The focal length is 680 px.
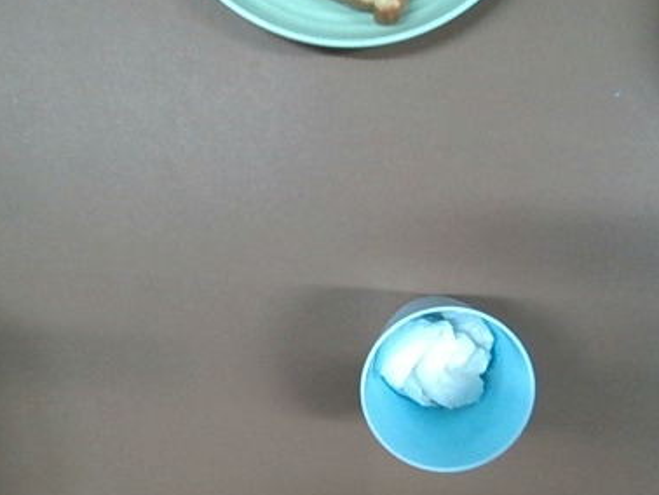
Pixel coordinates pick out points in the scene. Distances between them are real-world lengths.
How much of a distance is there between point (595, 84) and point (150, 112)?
0.234m

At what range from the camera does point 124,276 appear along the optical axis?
38.3 cm

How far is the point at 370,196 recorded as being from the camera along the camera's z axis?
36.8 cm

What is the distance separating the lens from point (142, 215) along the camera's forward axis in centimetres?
37.8

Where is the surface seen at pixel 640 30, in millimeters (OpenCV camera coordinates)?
(160, -111, 348)

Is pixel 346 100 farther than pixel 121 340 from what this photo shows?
No

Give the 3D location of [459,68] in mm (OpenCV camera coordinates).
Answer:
(68, -92, 357)

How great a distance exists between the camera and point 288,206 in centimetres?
37.2

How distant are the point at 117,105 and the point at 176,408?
0.562 feet

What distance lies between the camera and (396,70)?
1.179 ft

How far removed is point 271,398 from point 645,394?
0.214m

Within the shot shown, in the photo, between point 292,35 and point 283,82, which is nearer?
point 292,35

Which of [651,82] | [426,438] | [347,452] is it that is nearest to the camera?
[426,438]

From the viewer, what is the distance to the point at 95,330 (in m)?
0.387

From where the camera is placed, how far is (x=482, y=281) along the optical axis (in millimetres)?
370

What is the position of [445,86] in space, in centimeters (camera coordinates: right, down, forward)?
(6.1, -8.4, 35.9)

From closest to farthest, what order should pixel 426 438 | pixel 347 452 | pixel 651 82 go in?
pixel 426 438 → pixel 651 82 → pixel 347 452

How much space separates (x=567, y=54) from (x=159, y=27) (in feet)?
0.696

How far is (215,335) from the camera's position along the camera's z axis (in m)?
0.383

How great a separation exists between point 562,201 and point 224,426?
22.8 centimetres

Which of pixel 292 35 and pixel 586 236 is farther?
pixel 586 236

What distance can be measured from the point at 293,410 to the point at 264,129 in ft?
0.517

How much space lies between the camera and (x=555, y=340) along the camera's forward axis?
0.370m
